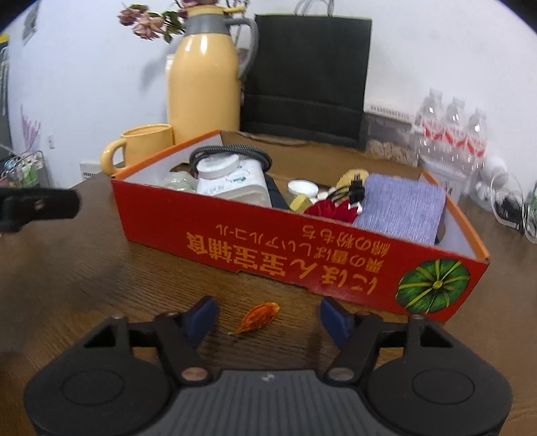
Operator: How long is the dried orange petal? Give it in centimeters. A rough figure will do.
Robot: 4 cm.
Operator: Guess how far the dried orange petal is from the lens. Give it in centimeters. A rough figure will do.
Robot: 16 cm.
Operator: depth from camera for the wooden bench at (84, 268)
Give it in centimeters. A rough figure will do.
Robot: 20 cm.
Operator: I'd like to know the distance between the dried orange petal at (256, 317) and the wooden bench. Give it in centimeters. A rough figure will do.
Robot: 18 cm.
